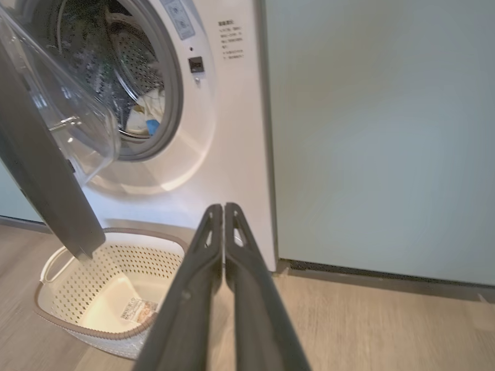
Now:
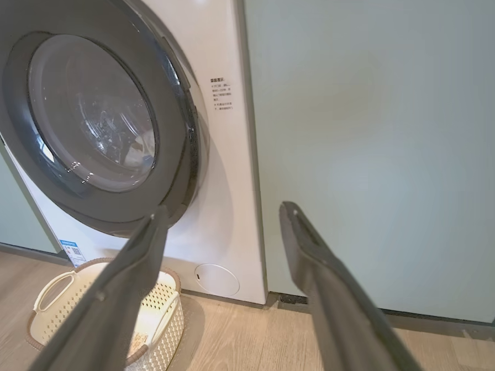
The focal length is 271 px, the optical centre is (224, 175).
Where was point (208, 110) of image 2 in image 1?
[215, 60]
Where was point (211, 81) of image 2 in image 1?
[219, 25]
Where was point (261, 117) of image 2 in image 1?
[275, 67]
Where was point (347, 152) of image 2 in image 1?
[372, 105]
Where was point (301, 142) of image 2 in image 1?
[320, 94]
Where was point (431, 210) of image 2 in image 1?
[460, 168]
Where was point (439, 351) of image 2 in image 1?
[454, 316]
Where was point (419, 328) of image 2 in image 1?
[433, 293]
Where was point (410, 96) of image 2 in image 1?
[448, 37]
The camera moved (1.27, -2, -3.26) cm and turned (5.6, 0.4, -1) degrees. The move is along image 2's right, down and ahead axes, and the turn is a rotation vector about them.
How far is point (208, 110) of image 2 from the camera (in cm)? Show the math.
In image 1: (215, 60)
Lens distortion: small
With the camera's turn undone = (215, 60) rotated by (-5.6, -0.4, 1) degrees = (215, 90)
Shift in y = 90 - 110 = -20 px
Pixels from centre = 90 - 175 = -85 px
Depth = (focal length * move down - pixels from centre * move ahead) / shift = (271 * (-2) - (-85) * (-3.26)) / (-20) = (-542 - 277.1) / (-20) = -819.1 / (-20) = 41.0 cm
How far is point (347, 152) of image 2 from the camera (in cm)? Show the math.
In image 1: (372, 105)
Lens distortion: small
With the camera's turn undone = (372, 105) rotated by (-5.6, -0.4, 1) degrees = (368, 135)
Shift in x = 368 - 347 = 21 px
Pixels from centre = 368 - 224 = 144 px
Depth = (focal length * move right - pixels from centre * move ahead) / shift = (271 * 1.27 - 144 * (-3.26)) / 21 = (344.17 - (-469.44)) / 21 = 813.61 / 21 = 38.7 cm
